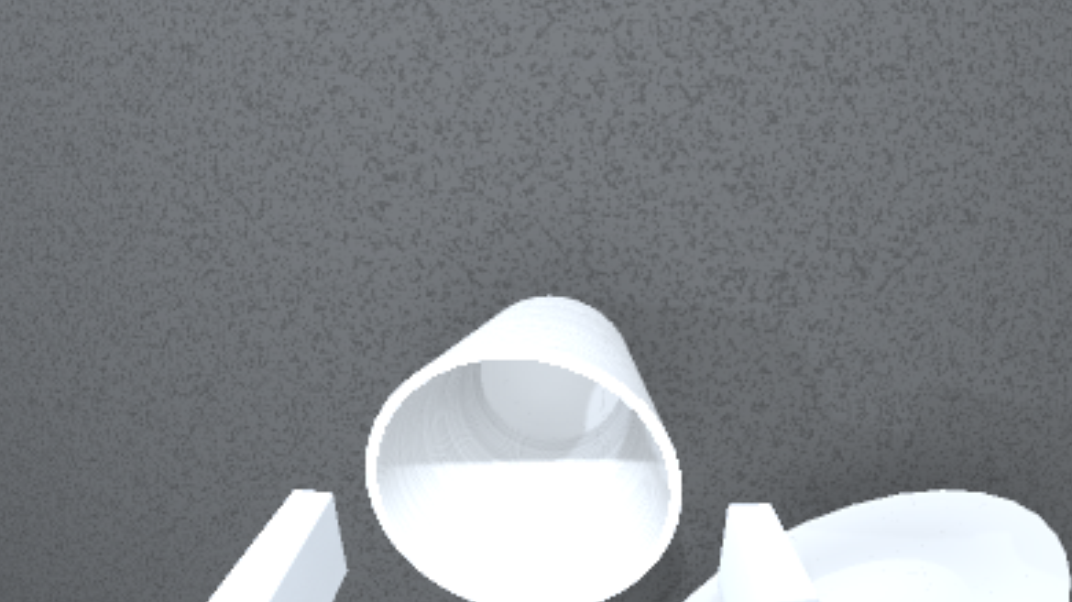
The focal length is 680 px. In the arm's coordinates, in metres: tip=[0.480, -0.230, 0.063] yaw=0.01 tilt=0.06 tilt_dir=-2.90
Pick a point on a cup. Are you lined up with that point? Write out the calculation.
Cup: at (529, 463)
Spot straight below the gripper: (572, 341)
Error right in the picture ≈ -0.014 m
Error up in the picture ≈ -0.042 m
Picture right, in the arm's axes = (cos(yaw), sin(yaw)) = (cos(0.01), sin(0.01)) = (1.000, 0.010)
Picture up, in the arm's axes = (-sin(yaw), cos(yaw)) = (-0.010, 1.000)
Move = error right * picture right + error up * picture up = -0.014 * (1.000, 0.010) + (-0.042) * (-0.010, 1.000) = (-0.014, -0.042) m
New position = tip + move = (0.480, -0.230) + (-0.014, -0.042) = (0.466, -0.272) m
Distance to move = sqrt((-0.014)^2 + (-0.042)^2) = 0.044 m
Lined up (within 0.02 m)? 0.044 >= 0.02, so no
